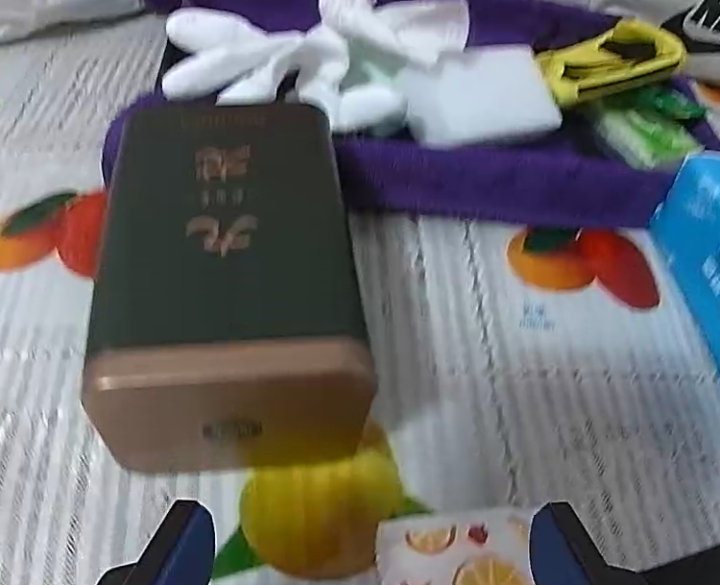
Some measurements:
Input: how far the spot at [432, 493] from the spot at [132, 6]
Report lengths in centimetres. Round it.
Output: Around 37 cm, point to point.
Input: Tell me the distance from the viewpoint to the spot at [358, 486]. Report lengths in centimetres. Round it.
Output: I'd say 19 cm.
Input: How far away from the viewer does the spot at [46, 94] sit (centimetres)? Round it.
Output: Around 31 cm.
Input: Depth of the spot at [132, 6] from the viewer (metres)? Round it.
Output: Depth: 0.36 m.
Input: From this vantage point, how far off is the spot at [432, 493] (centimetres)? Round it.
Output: That's 19 cm.
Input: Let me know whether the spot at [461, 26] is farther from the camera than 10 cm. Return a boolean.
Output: true
